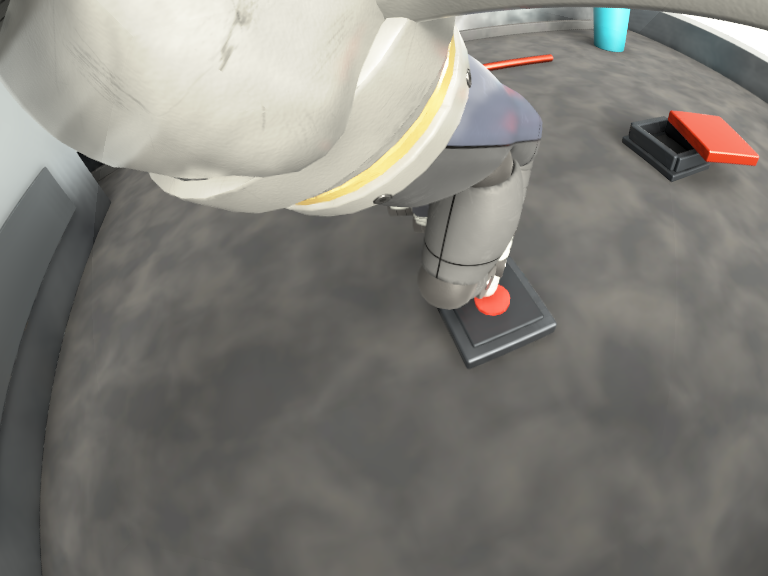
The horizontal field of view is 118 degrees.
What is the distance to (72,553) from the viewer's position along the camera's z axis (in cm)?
14.5

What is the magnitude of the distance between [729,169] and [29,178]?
2.404 feet

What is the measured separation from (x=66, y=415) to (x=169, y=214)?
23.5 centimetres

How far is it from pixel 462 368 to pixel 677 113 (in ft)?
1.011

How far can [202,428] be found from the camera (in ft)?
0.645

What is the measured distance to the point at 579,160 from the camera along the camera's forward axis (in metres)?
0.283

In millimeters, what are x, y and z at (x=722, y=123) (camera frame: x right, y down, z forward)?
(322, -157, 224)

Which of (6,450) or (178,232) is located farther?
(178,232)

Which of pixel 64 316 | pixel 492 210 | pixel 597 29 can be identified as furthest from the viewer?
pixel 597 29

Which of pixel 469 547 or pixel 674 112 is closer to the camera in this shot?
pixel 469 547

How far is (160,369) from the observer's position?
23.0cm

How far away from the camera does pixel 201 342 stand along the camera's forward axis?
23.8 cm

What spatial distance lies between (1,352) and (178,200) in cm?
25.3

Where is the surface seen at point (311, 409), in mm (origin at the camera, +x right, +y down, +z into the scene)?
(-40, 67, 194)

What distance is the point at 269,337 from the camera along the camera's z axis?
0.230 metres

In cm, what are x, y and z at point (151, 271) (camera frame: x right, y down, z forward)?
(-21.7, -1.5, 30.1)

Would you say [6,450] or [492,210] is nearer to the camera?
[492,210]

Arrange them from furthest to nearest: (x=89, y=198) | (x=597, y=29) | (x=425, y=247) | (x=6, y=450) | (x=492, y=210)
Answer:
(x=597, y=29) → (x=89, y=198) → (x=6, y=450) → (x=425, y=247) → (x=492, y=210)

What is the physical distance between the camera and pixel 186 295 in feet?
0.886

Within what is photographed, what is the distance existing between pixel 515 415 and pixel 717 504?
0.421 ft

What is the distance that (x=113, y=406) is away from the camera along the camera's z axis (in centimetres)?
21.6

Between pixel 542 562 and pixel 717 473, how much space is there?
0.347ft

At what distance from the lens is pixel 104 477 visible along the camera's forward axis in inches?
7.13
